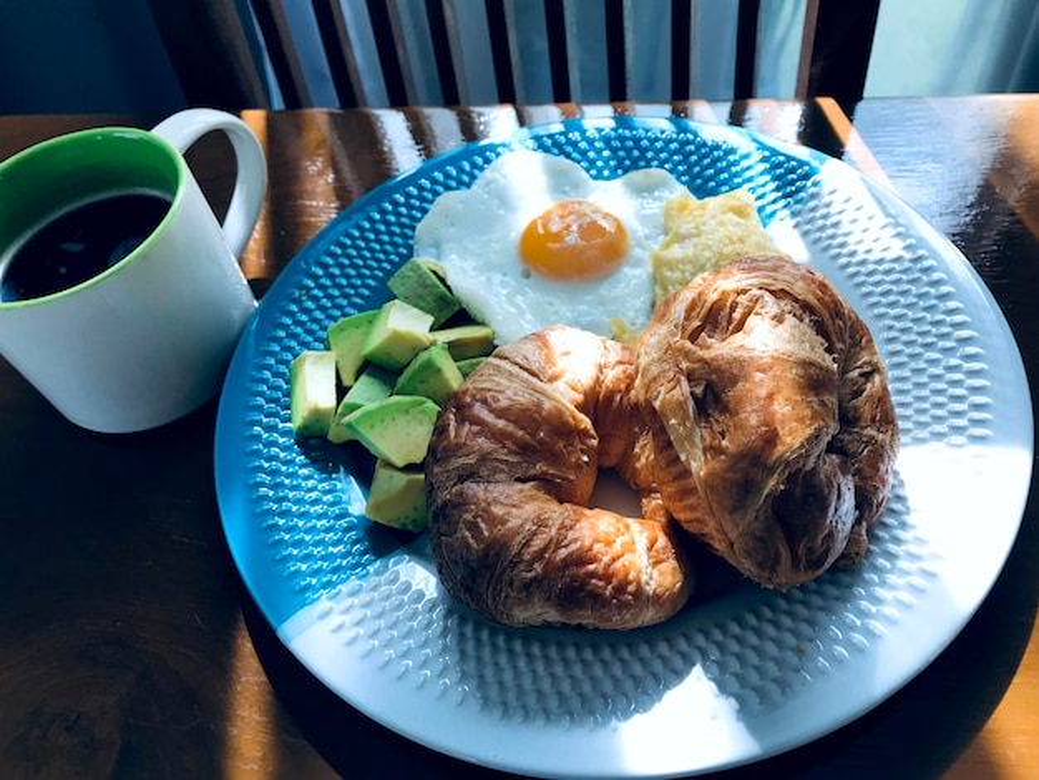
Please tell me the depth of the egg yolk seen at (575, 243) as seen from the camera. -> Somewhere near 0.488 m.
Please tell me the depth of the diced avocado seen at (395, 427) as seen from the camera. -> Somewhere near 0.427 m.
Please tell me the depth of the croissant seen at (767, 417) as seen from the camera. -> Somewhere near 0.371 m.
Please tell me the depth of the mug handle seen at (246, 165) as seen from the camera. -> Somewhere near 0.466 m.
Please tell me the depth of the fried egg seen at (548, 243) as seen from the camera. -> Somewhere near 0.491 m.
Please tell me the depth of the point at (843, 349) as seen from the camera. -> Somewhere near 0.402 m.
